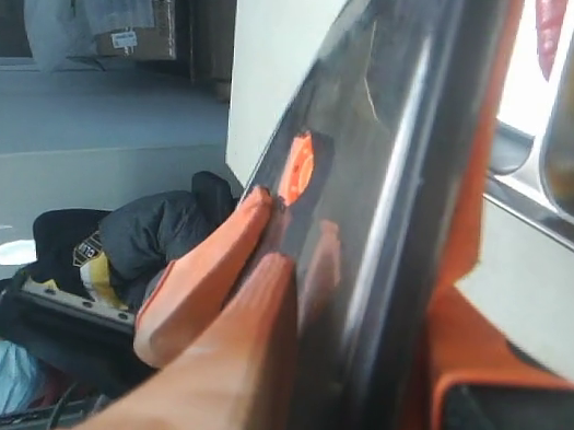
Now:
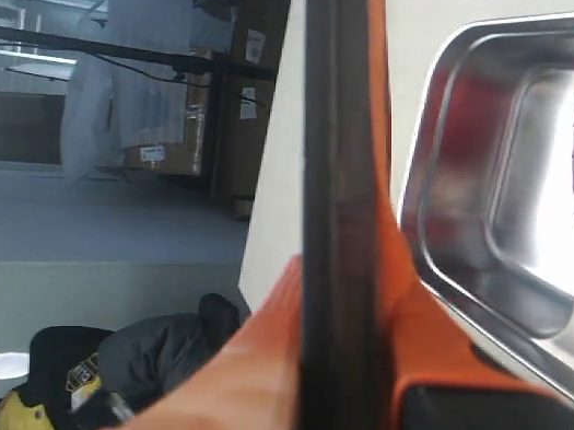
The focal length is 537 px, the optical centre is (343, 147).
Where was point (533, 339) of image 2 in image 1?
[496, 176]
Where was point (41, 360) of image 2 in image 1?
[45, 241]
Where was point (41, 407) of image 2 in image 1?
[51, 282]
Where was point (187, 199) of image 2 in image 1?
[167, 85]
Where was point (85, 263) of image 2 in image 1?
[74, 152]
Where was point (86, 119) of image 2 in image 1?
[49, 7]
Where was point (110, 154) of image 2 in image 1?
[81, 43]
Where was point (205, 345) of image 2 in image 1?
[201, 218]
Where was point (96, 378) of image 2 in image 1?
[101, 253]
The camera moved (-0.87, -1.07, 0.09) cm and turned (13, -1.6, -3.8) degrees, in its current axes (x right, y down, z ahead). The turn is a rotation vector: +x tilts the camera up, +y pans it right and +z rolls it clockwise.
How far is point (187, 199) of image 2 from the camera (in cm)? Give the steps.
Match in image 1: (167, 85)
Lens distortion: small
With the camera's turn undone = (167, 85) rotated by (-13, 1.6, 3.8) degrees = (184, 196)
Shift in x = 184 - 187 = -3 px, too small to triangulate
Depth: about 222.1 cm
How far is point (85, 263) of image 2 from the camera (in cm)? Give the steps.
Match in image 1: (74, 152)
Lens distortion: small
With the camera's turn undone = (74, 152) rotated by (-13, 1.6, 3.8) degrees = (82, 257)
Shift in y = 257 - 263 = -6 px, too small to triangulate
Depth: about 147.0 cm
